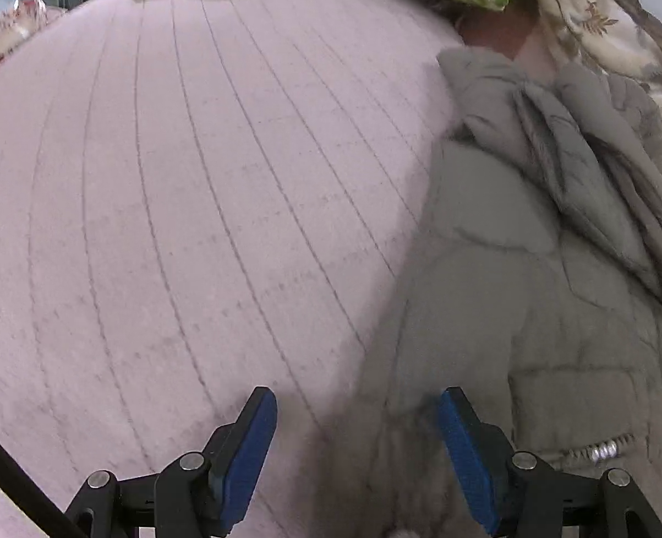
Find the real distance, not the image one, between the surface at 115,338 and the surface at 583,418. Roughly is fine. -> 0.22 metres
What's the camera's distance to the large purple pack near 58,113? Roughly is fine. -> no large purple pack in this image
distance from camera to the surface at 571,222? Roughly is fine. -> 0.18 metres
